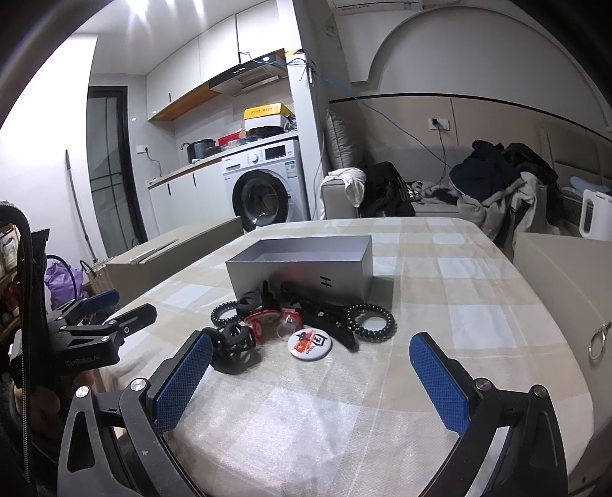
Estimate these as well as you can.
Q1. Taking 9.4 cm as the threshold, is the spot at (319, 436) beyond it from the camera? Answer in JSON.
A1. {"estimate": true}

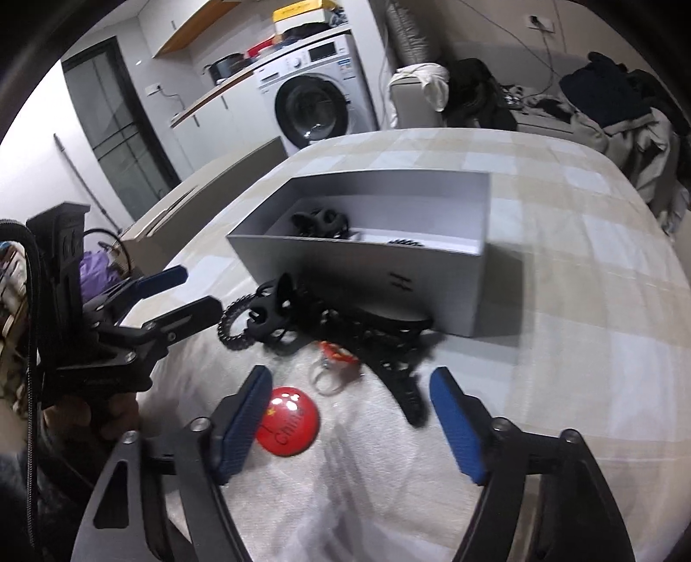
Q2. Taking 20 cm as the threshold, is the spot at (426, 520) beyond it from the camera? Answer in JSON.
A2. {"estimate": false}

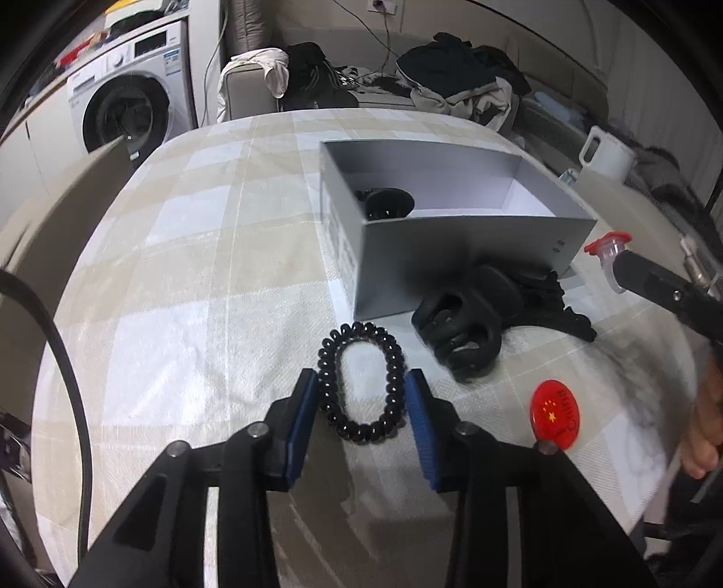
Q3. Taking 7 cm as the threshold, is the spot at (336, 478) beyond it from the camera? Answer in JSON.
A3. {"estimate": true}

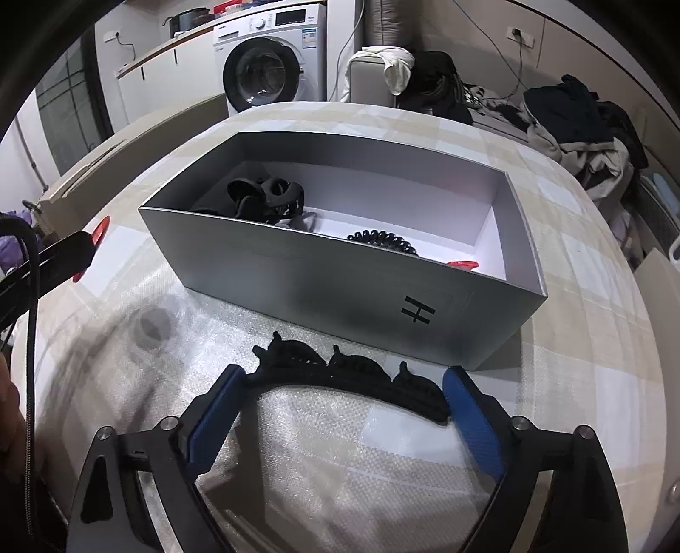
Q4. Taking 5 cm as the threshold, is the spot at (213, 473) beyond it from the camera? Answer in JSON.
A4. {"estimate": true}

